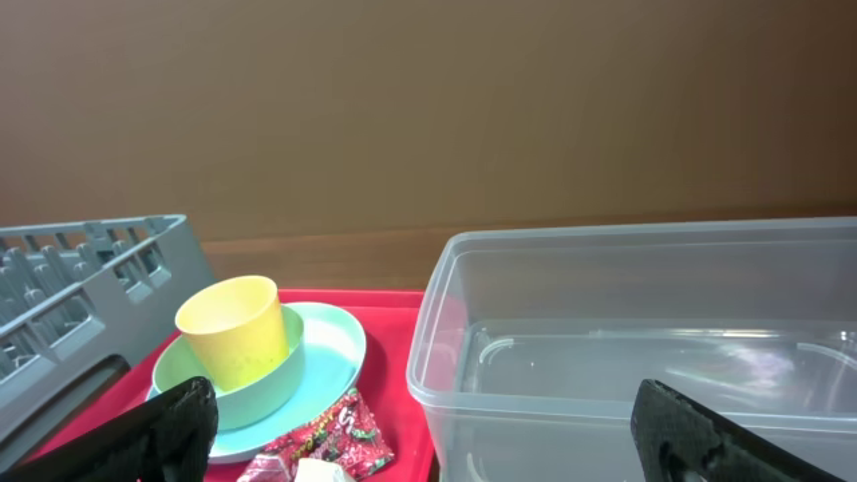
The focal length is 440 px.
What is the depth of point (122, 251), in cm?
52.7
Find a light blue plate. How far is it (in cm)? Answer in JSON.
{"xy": [335, 336], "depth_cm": 40.3}
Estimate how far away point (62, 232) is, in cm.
56.0
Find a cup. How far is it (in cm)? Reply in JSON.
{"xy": [228, 300], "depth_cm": 34.7}
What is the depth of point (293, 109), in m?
0.601
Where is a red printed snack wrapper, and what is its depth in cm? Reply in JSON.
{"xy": [340, 439], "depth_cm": 29.0}
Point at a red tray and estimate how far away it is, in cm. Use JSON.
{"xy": [382, 308], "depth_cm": 45.7}
